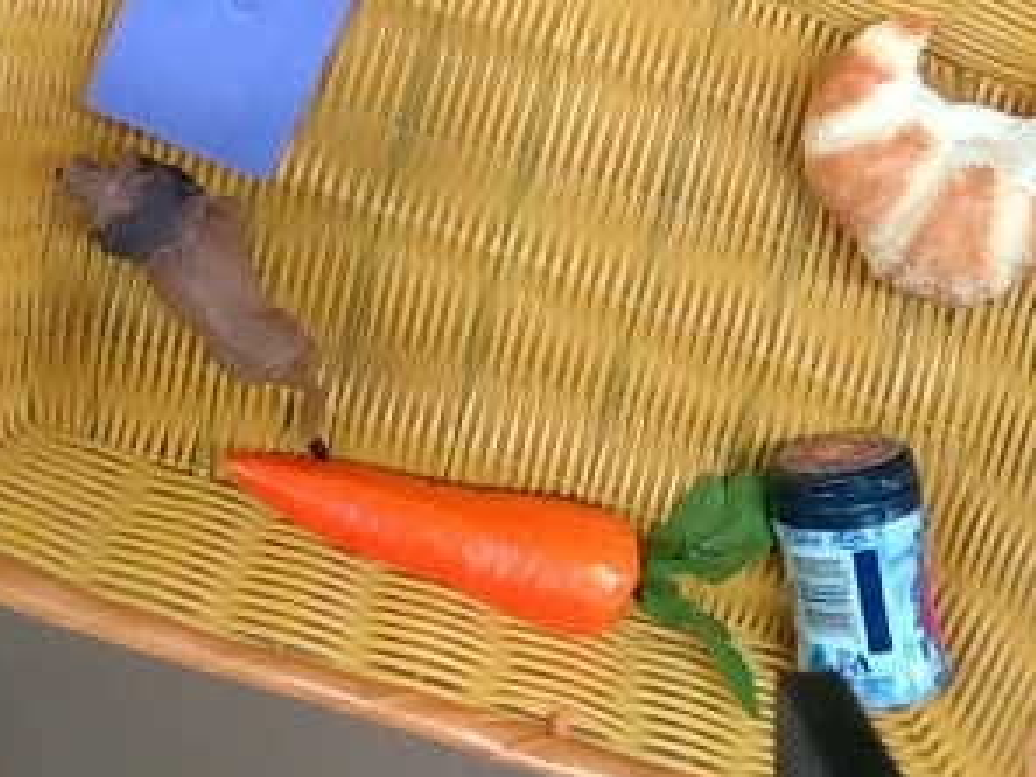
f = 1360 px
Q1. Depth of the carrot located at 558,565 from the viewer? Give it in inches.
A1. 17.3 in

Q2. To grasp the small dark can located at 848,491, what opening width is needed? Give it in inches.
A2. 1.7 in

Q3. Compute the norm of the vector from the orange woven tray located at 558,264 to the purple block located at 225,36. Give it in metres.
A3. 0.141 m

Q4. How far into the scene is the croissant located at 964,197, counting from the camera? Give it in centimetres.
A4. 40.6 cm

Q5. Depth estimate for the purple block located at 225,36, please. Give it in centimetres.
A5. 39.4 cm

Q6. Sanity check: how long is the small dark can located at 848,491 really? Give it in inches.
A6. 3.4 in

